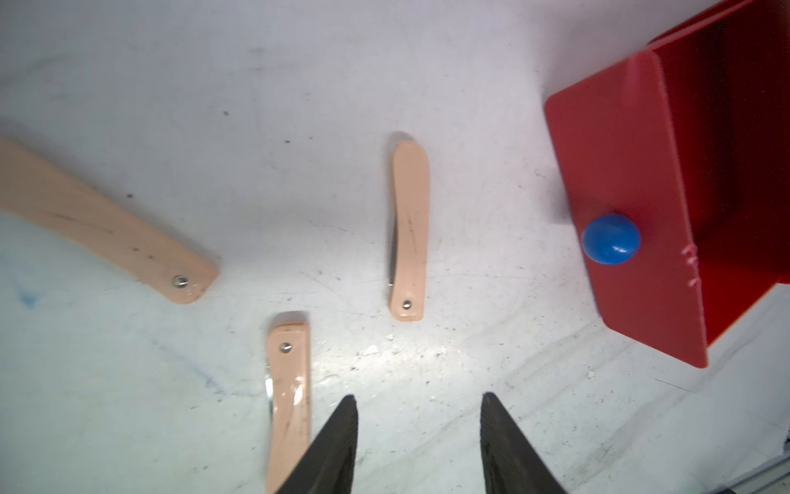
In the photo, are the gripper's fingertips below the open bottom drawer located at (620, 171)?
Yes.
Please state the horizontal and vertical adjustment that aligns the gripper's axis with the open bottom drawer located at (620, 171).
Move the gripper 12.7 cm right and 5.2 cm up.
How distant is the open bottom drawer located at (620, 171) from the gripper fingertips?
I'd put it at 17.2 cm.
